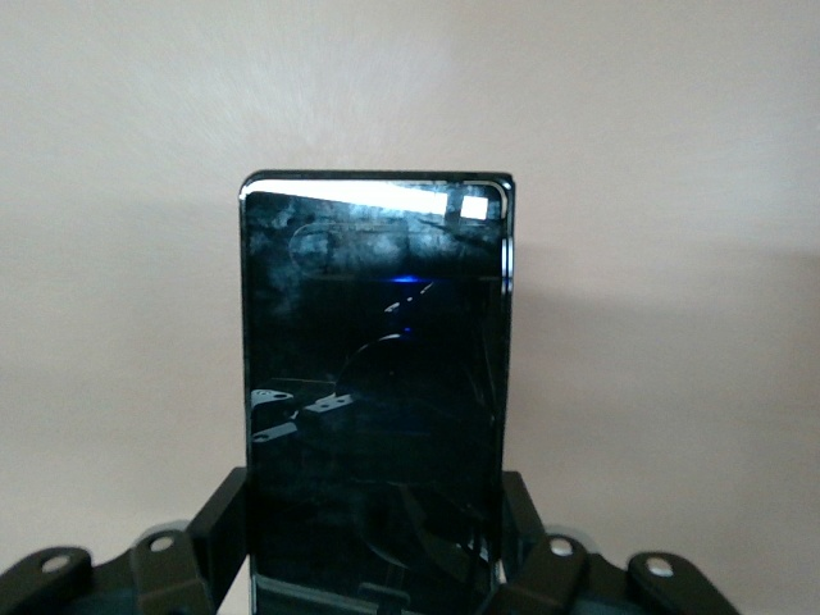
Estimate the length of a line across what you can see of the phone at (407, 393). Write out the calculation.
True size ~ 7.1 cm
Edge pixels: (246, 393), (505, 393)
Size in the image = 505 - 246 = 259 px
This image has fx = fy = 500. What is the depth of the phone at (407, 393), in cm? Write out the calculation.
Depth = focal length * true size / size in the image = 500 * 7.1 / 259 = 13.7 cm
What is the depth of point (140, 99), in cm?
22.2
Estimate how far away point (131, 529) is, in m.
0.264
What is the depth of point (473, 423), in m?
0.133
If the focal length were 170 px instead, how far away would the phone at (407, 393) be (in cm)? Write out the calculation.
Depth = focal length * true size / size in the image = 170 * 7.1 / 259 = 4.7 cm
